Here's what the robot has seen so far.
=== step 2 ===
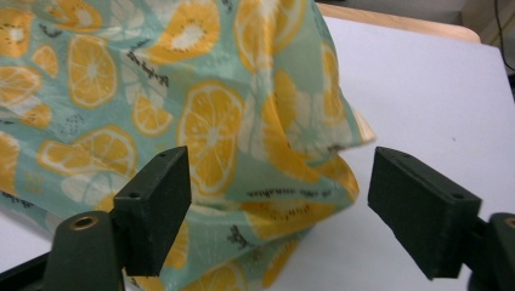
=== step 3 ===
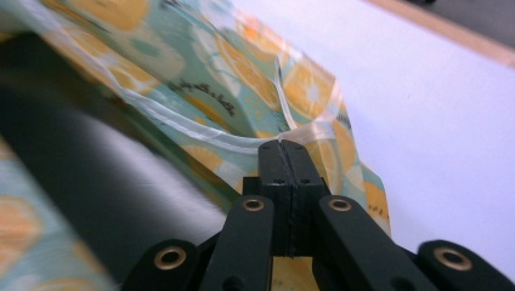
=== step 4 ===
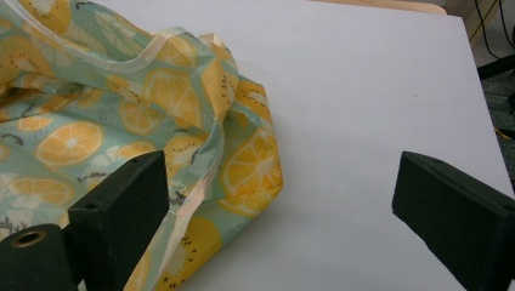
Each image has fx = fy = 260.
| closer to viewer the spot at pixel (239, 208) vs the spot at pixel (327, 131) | The spot at pixel (239, 208) |
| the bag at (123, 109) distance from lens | 22.9 centimetres |
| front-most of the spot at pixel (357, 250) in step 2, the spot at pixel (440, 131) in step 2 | The spot at pixel (357, 250) in step 2 |
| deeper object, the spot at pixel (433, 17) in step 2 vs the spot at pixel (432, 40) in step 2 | The spot at pixel (433, 17) in step 2 |
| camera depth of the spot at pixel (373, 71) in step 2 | 28.0 centimetres |
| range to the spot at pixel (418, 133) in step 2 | 23.1 centimetres |
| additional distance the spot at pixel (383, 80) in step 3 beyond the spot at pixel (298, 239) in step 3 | 16.4 centimetres |
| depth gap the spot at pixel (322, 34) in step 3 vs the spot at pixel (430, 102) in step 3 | 3.7 centimetres |
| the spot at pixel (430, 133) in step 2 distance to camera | 23.1 centimetres |
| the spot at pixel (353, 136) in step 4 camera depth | 21.2 centimetres |
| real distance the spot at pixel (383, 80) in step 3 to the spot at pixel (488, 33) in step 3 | 159.5 centimetres |
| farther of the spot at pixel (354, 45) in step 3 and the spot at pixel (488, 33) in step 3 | The spot at pixel (488, 33) in step 3 |
